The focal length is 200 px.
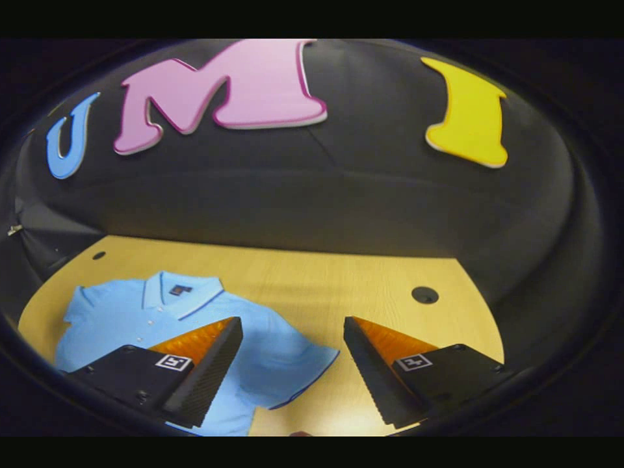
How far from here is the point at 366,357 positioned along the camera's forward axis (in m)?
0.088

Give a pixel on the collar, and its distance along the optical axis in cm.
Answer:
[181,292], 29.0 cm

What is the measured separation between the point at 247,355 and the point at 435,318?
333 millimetres

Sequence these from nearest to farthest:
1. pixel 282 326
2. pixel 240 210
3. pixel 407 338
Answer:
pixel 407 338, pixel 282 326, pixel 240 210

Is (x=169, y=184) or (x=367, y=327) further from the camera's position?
(x=169, y=184)

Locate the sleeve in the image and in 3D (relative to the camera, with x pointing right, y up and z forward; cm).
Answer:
(299,364), at (-1.2, -19.2, 20.2)

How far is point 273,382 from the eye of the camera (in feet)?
0.558

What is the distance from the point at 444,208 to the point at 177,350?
1.535ft

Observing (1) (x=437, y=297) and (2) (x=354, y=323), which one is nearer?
(2) (x=354, y=323)

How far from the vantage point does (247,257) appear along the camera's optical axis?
423mm

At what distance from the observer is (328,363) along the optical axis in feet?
0.670

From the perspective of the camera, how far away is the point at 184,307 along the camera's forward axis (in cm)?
25.9

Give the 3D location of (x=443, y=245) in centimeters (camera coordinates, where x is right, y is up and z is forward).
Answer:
(34.6, -2.3, 41.9)

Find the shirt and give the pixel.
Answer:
[123, 319]

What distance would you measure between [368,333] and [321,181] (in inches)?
10.78

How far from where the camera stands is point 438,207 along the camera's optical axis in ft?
1.103

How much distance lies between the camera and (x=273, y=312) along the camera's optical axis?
28.6cm

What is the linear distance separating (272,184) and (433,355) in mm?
339

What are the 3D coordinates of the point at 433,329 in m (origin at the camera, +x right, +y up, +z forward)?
(0.226, -0.183, 0.254)

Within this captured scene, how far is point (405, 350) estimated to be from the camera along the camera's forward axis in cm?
7.9
